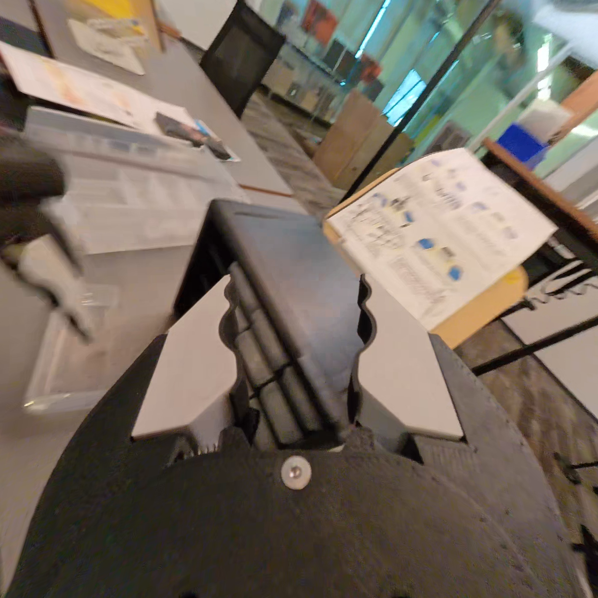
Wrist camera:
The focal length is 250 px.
distance camera the drawer located at column 64, row 352
29.6 cm
distance camera the wooden board located at column 485, row 306
43.6 cm
distance camera point column 244, row 239
24.9 cm
distance camera point column 120, row 120
56.2 cm
distance camera point column 54, row 445
24.8 cm
distance camera point column 330, row 280
28.9 cm
Distance from the wooden board located at column 485, row 306 to the drawer located at column 64, row 352?
61.8 cm
